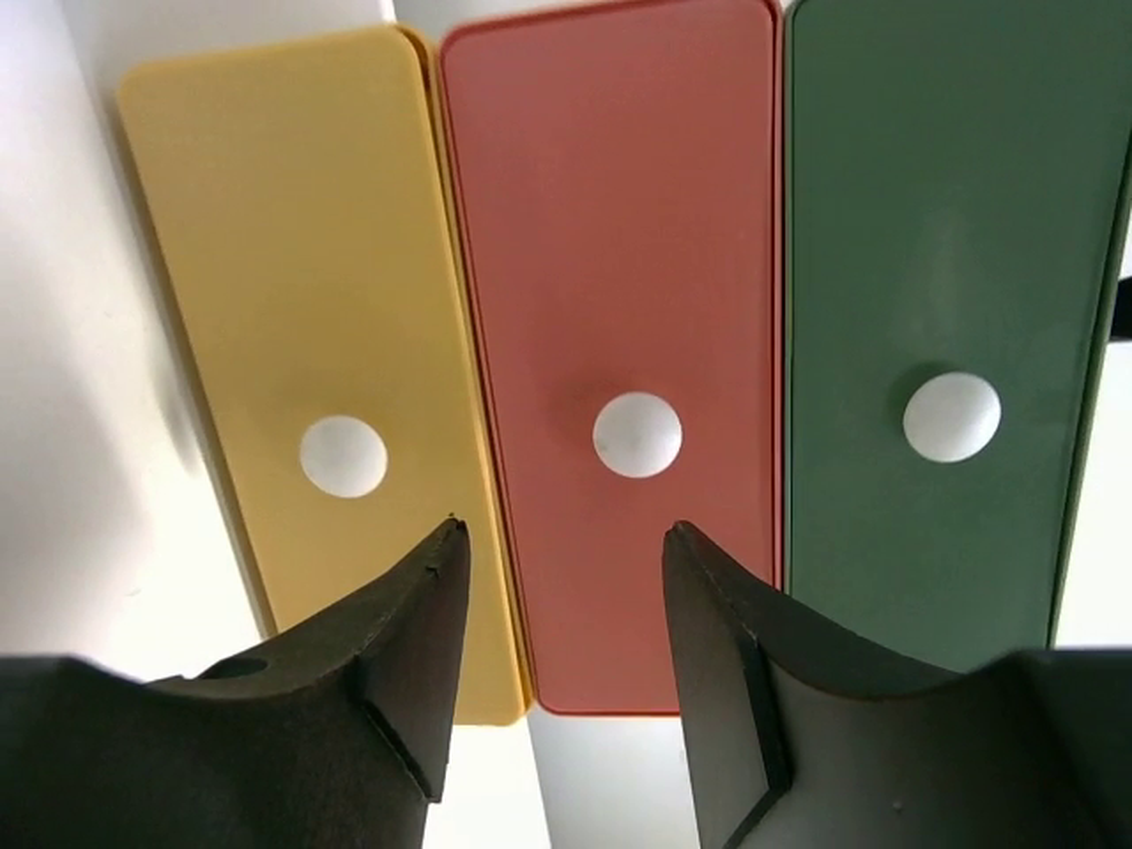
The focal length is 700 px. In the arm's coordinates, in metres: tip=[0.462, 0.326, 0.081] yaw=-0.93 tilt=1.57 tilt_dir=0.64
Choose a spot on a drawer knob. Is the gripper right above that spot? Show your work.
Drawer knob: at (952, 414)
Spot straight below the gripper: (155, 567)
Gap right in the image: about 0.004 m
Gap up in the image: about 0.026 m
Image right, in the arm's axes = (cos(yaw), sin(yaw)) = (cos(-0.93), sin(-0.93)) = (0.598, -0.802)
Image up, in the arm's axes = (-sin(yaw), cos(yaw)) = (0.802, 0.598)
Move = gap right * image right + gap up * image up = 0.004 * (0.598, -0.802) + 0.026 * (0.802, 0.598) = (0.023, 0.012) m
Goal = tip + move = (0.462, 0.326) + (0.023, 0.012) = (0.485, 0.338) m
Length of the move = sqrt(0.023^2 + 0.012^2) = 0.026 m
Lined up (within 0.02 m)? 0.026 >= 0.02, so no
